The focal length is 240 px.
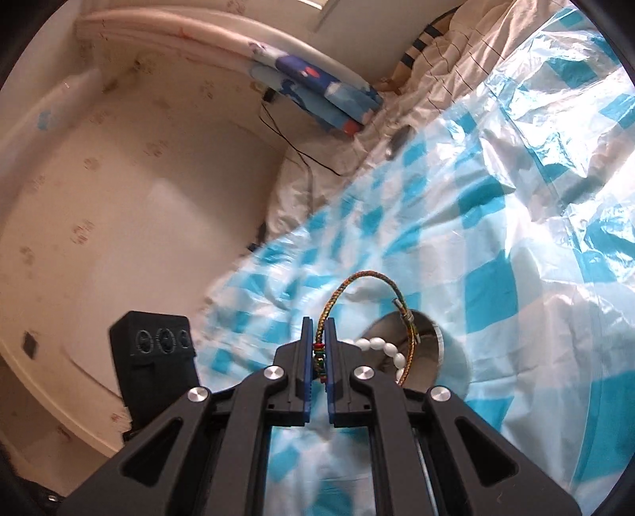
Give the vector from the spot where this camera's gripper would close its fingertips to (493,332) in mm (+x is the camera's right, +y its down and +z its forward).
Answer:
(126, 12, 11)

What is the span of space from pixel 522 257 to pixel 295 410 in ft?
0.57

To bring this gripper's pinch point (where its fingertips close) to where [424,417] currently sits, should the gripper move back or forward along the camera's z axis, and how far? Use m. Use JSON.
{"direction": "back", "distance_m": 0.066}

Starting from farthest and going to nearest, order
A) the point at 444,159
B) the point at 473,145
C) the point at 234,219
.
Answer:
the point at 234,219 > the point at 444,159 > the point at 473,145

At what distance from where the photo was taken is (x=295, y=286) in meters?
0.55

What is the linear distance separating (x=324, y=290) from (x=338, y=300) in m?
0.10

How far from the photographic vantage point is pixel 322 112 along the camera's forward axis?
690 mm

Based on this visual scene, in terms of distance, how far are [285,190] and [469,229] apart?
2.203 feet

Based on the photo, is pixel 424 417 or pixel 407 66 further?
pixel 407 66

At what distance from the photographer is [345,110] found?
0.67 metres

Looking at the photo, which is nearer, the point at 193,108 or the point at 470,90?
the point at 470,90

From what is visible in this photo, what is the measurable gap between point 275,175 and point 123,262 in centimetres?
80.6

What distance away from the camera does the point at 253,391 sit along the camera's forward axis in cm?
6.8

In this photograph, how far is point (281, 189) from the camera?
805 millimetres

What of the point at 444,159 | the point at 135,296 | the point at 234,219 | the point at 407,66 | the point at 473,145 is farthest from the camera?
the point at 234,219

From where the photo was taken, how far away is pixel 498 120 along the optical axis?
0.20 metres

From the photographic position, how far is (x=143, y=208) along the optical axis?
0.80 meters

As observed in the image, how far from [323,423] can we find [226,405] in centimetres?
21.9

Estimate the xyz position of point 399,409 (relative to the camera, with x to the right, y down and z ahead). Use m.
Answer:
(0.024, 0.043, 0.061)

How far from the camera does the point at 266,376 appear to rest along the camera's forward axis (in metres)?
0.08

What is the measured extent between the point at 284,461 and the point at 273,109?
1.18 meters

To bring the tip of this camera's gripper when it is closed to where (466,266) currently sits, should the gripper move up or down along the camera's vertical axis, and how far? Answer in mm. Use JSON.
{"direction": "up", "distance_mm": 36}

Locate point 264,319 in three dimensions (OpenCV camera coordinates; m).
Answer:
(-0.122, 0.120, 0.532)

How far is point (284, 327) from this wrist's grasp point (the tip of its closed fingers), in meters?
0.39

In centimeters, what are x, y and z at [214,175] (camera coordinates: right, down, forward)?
(-47.9, -41.9, 99.7)

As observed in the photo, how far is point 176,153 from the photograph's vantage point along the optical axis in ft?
3.05

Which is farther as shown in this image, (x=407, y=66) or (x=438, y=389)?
(x=407, y=66)
